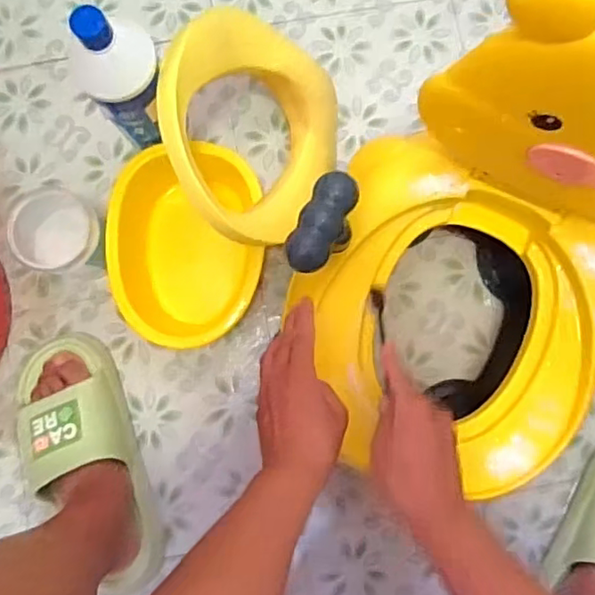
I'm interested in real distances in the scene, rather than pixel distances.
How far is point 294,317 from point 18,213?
0.305 metres

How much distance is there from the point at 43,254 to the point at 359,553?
480mm

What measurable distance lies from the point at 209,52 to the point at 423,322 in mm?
385

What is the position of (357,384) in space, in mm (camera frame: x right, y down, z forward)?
(55, 77, 547)

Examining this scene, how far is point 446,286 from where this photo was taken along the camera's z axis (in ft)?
2.322

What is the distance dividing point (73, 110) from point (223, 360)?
1.174ft

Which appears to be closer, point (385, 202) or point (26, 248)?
point (385, 202)

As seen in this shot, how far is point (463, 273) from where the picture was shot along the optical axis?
2.325 ft

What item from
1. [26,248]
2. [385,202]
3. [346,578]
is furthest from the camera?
[346,578]

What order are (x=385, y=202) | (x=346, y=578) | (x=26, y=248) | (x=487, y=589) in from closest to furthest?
(x=487, y=589) < (x=385, y=202) < (x=26, y=248) < (x=346, y=578)

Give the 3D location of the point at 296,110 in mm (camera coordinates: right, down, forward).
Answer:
(-1, -212, 647)

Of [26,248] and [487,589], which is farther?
[26,248]

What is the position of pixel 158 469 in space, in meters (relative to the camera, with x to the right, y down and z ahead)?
(-0.156, 0.191, 0.685)

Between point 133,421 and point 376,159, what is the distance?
40.2cm

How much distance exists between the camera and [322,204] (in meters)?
0.478

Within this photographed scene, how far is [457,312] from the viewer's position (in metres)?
0.707

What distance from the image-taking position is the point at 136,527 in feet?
2.152

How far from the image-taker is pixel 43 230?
0.629 metres

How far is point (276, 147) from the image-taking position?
706 millimetres

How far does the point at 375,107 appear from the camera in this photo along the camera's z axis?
2.332 feet

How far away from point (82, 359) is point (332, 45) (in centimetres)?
47.6

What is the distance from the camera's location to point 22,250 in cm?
62.7

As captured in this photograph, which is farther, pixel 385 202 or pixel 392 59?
pixel 392 59
